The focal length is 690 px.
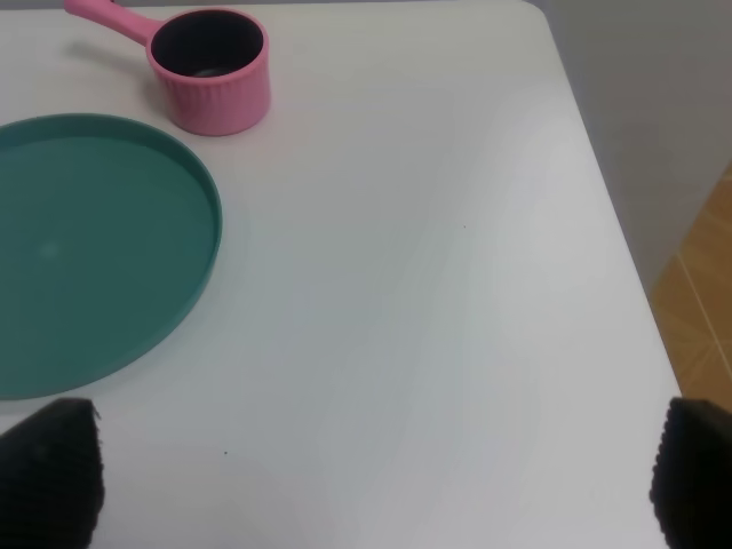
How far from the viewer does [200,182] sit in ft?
1.669

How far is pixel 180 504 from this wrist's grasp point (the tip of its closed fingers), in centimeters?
28.8

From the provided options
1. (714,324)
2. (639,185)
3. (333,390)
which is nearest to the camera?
(333,390)

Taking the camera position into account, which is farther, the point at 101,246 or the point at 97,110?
the point at 97,110

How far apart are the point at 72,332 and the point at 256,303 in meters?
0.112

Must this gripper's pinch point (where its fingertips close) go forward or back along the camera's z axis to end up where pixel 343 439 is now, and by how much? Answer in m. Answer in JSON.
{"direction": "forward", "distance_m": 0.281}

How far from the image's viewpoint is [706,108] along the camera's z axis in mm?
921

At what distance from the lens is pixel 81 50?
604 mm

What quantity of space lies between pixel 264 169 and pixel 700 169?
756 mm

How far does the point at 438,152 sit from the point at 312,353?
21.1 cm

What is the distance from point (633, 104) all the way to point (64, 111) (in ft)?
2.253

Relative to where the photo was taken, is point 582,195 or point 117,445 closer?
point 117,445

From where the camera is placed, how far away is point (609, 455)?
405 mm

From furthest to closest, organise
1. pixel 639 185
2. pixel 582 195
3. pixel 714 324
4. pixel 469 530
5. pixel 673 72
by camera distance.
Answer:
pixel 714 324
pixel 639 185
pixel 673 72
pixel 582 195
pixel 469 530

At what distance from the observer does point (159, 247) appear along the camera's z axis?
47.5 centimetres

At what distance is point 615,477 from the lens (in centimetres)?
39.7

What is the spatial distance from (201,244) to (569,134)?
31.2 centimetres

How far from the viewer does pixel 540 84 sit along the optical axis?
619mm

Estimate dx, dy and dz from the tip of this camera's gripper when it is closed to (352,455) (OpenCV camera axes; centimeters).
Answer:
(-1.1, 7.3, 27.5)

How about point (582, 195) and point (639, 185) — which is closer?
point (582, 195)

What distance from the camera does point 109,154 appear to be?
0.524 metres

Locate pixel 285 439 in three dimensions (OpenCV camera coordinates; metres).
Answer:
(-0.048, 0.094, 0.399)

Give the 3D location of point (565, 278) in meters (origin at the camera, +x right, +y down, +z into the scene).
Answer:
(0.136, 0.002, 0.484)

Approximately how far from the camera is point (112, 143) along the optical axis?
1.743 ft

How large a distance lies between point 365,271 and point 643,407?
0.639 ft

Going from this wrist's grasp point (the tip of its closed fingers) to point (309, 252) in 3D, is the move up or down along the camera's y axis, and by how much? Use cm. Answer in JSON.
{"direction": "up", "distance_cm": 4.6}

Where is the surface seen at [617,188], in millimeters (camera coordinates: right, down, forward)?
(370, -130, 1046)
